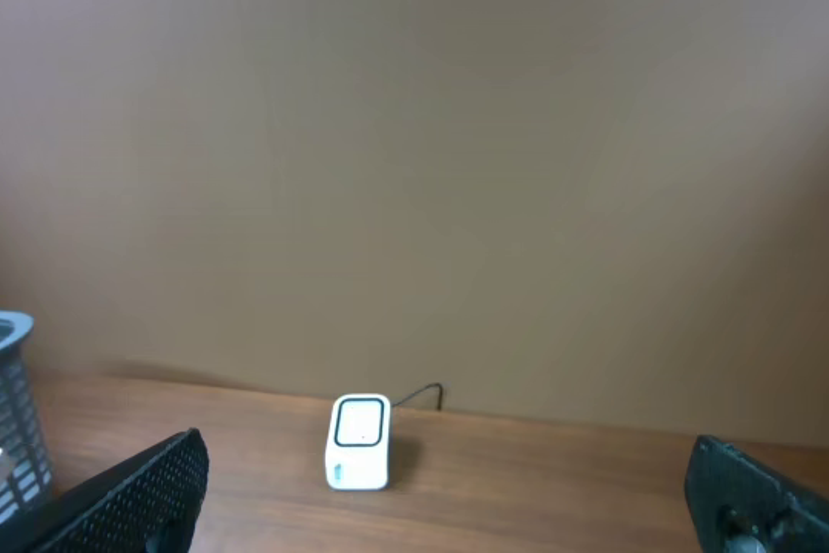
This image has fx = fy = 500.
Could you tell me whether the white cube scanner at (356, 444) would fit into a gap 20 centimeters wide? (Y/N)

Y

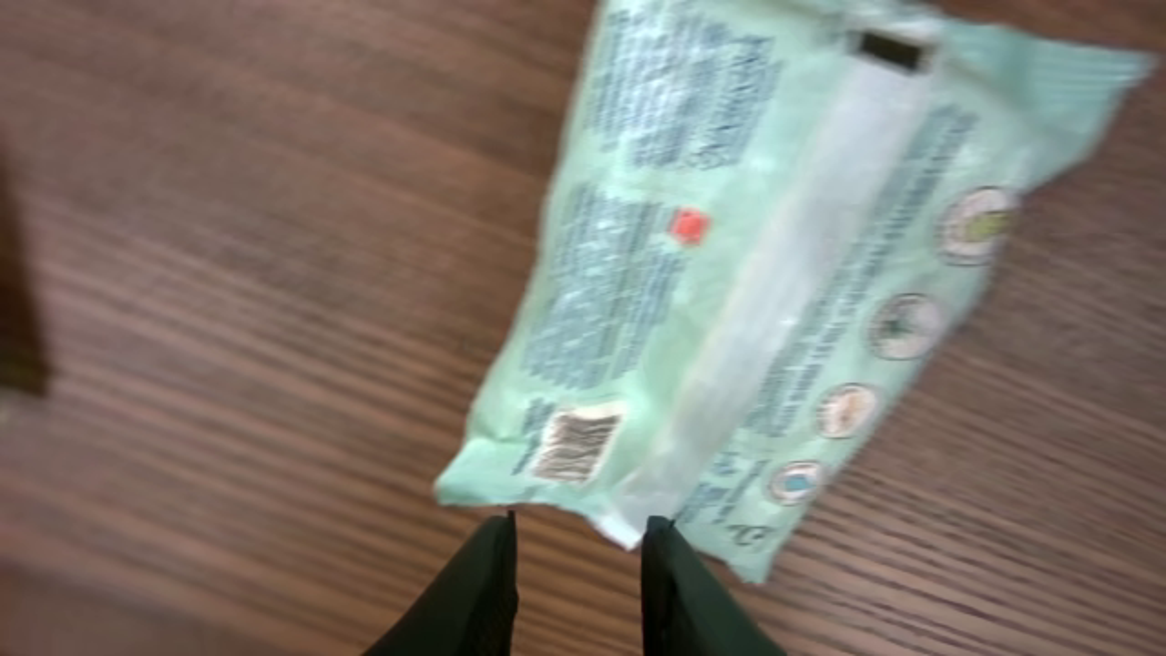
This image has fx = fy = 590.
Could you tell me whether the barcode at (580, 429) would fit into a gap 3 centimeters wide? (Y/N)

Y

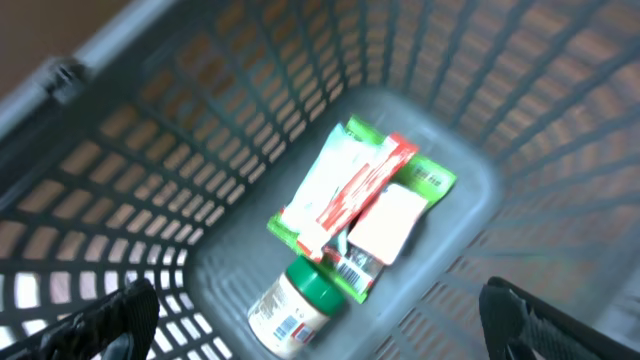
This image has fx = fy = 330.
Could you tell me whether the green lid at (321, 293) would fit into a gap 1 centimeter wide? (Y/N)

N

